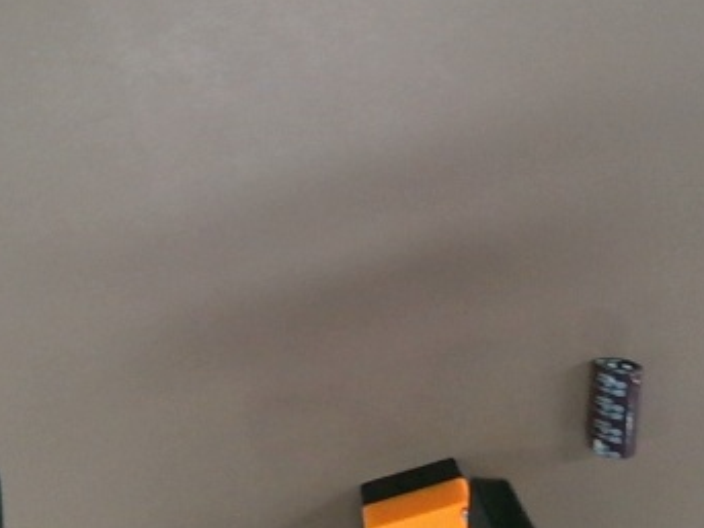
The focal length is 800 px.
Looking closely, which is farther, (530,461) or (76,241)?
(530,461)

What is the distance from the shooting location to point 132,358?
54.6 centimetres

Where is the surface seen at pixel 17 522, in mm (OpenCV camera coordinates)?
(-241, 186, 566)

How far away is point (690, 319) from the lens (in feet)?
1.86

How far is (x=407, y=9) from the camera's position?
509 mm

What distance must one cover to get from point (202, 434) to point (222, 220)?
6.02 inches

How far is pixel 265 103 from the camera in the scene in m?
0.52

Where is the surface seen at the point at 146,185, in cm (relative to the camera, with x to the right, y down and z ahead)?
(-13.8, -5.2, 52.2)

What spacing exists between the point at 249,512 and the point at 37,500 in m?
0.15

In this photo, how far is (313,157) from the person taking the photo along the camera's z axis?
52.6cm

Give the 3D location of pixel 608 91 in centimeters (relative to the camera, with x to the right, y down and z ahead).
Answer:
(16.9, -11.4, 53.0)

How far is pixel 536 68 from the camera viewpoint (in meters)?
0.52

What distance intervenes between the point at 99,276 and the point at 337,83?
0.21 metres

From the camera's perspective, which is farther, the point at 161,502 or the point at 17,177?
the point at 161,502

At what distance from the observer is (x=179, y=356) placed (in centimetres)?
54.8

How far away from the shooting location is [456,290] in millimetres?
552

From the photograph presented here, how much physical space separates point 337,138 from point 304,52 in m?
0.06

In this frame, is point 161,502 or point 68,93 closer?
point 68,93

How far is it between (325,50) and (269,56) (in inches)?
1.43

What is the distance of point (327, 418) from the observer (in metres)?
0.56

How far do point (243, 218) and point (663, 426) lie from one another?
0.33 metres
